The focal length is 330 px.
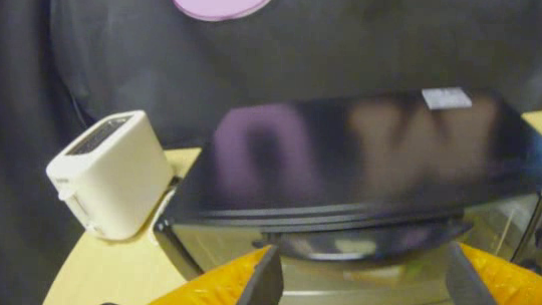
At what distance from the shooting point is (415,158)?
0.234 metres

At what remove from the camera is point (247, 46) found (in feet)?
2.111

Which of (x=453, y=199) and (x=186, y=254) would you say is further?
(x=186, y=254)

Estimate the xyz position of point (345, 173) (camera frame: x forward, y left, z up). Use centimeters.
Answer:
(23.7, -5.4, -1.8)

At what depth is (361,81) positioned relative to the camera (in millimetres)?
631

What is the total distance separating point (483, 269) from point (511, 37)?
649 millimetres

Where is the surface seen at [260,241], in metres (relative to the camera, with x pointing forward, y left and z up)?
(0.217, 0.010, -0.068)

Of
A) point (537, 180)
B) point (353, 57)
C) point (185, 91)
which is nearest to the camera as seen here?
point (537, 180)

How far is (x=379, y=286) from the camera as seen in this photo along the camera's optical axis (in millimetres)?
244

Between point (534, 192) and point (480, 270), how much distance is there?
11.1cm

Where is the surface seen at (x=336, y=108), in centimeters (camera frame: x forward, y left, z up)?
(34.6, -7.0, 5.4)

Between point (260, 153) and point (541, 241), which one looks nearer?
point (541, 241)

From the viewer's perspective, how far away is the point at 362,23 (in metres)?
0.561

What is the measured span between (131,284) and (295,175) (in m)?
0.349

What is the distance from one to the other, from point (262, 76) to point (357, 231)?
1.764ft

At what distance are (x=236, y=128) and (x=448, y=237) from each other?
0.798 feet

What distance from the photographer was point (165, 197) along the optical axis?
0.603 metres

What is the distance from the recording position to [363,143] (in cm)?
27.0

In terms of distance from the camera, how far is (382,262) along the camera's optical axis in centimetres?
18.5

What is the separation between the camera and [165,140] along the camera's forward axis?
81.2 cm

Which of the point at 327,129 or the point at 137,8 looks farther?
the point at 137,8

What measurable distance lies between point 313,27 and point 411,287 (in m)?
0.538

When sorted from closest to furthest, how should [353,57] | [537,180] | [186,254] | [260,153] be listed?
[537,180]
[186,254]
[260,153]
[353,57]
